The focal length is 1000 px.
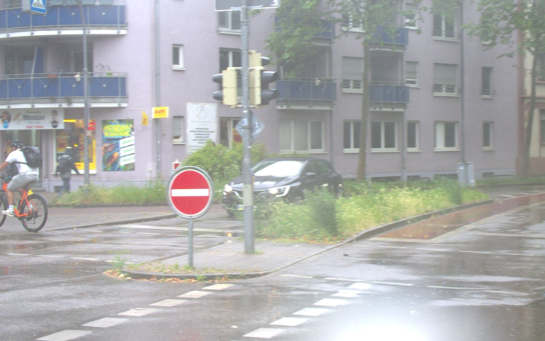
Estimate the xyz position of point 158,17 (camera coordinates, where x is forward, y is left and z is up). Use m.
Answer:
(38.10, 4.33, 5.76)

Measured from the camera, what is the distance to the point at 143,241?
42.4 ft

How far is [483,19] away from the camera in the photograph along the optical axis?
167 ft

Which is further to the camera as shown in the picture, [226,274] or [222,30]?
[222,30]

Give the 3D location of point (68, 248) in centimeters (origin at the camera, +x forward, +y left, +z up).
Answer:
(1284, 261, -99)

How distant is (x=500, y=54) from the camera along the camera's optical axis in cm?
5198

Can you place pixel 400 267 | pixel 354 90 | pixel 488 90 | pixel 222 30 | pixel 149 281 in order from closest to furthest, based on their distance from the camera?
1. pixel 149 281
2. pixel 400 267
3. pixel 222 30
4. pixel 354 90
5. pixel 488 90

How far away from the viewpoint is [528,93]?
176 feet

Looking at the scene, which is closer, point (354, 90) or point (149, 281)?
point (149, 281)

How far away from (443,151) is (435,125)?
4.64 feet

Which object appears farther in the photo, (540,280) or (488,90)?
(488,90)

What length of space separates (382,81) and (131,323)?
36.7 meters

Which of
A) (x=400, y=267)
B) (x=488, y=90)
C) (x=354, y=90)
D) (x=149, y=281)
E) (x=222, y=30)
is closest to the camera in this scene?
(x=149, y=281)

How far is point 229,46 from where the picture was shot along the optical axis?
4023 centimetres

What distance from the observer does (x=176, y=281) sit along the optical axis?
12.6m

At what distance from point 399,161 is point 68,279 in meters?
35.3

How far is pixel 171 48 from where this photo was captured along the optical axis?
38.5 metres

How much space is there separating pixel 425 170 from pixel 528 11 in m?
11.9

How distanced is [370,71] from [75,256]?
34121 millimetres

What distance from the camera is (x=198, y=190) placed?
12983mm

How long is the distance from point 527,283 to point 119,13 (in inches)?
1114

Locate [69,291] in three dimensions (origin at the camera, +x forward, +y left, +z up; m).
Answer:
(12.44, 2.52, -1.49)

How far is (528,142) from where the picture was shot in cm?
5352
